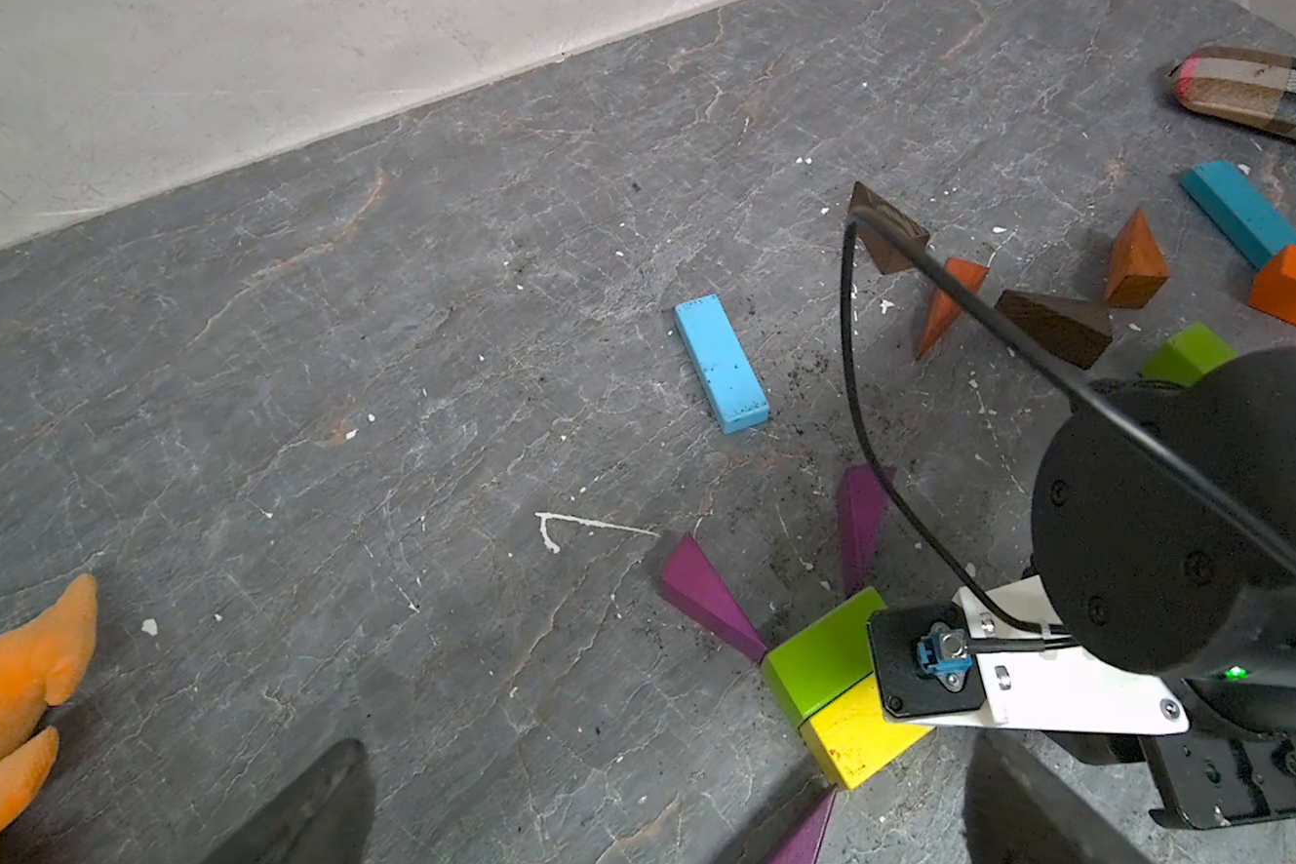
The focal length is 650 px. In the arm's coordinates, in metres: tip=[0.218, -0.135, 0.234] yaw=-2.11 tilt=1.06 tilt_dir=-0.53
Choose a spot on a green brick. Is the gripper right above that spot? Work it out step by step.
Green brick: pixel (823, 651)
Going straight down, the gripper lands at: (683, 846)
Offset right in the image ≈ 0.064 m
Offset up in the image ≈ 0.068 m
Image right, in the arm's axes = (cos(yaw), sin(yaw)) = (cos(-2.11), sin(-2.11)) = (-0.513, -0.858)
Image up, in the arm's axes = (-sin(yaw), cos(yaw)) = (0.858, -0.513)
Move = offset right × image right + offset up × image up = 0.064 × (-0.513, -0.858) + 0.068 × (0.858, -0.513) = (0.026, -0.090) m
New position = tip + move = (0.218, -0.135) + (0.026, -0.090) = (0.244, -0.225) m
Distance to move = √(0.026² + (-0.090)²) = 0.094 m
Lined up (within 0.02 m)? 0.094 ≥ 0.02, so no
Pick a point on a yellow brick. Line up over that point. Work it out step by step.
Yellow brick: pixel (859, 736)
Going straight down, the gripper lands at: (683, 846)
Offset right in the image ≈ 0.075 m
Offset up in the image ≈ 0.034 m
Image right, in the arm's axes = (cos(yaw), sin(yaw)) = (cos(-2.11), sin(-2.11)) = (-0.513, -0.858)
Image up, in the arm's axes = (-sin(yaw), cos(yaw)) = (0.858, -0.513)
Move = offset right × image right + offset up × image up = 0.075 × (-0.513, -0.858) + 0.034 × (0.858, -0.513) = (-0.009, -0.082) m
New position = tip + move = (0.218, -0.135) + (-0.009, -0.082) = (0.209, -0.217) m
Distance to move = √((-0.009)² + (-0.082)²) = 0.082 m
Lined up before the move (within 0.02 m)? 0.082 ≥ 0.02, so no
